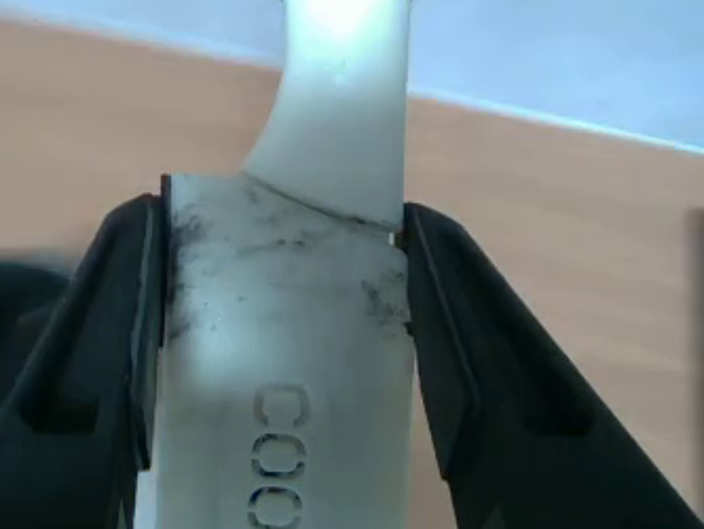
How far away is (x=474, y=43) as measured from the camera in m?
0.572

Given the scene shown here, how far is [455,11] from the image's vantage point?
0.554 m

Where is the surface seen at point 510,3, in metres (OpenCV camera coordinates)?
(0.116, -0.196, 0.539)

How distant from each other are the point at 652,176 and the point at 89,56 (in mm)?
521

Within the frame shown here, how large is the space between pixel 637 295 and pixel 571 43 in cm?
19.4

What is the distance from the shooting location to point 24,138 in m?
0.583

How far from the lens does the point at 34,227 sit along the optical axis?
52.3 cm

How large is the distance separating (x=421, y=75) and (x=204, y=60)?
213 mm

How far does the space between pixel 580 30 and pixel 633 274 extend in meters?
0.183

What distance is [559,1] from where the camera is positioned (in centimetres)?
52.9

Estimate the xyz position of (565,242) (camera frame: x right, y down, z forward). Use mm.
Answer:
(155, -17, 547)

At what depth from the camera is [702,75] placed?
54.8 centimetres

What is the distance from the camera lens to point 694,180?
592 mm

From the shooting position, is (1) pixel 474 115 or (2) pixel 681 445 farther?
(1) pixel 474 115

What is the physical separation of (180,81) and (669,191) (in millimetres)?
427

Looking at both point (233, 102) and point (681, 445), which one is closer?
point (681, 445)

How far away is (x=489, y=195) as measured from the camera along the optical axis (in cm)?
56.9

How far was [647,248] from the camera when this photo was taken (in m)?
0.547

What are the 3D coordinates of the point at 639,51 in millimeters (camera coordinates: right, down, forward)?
(208, -158, 547)

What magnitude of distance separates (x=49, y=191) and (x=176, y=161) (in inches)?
4.33
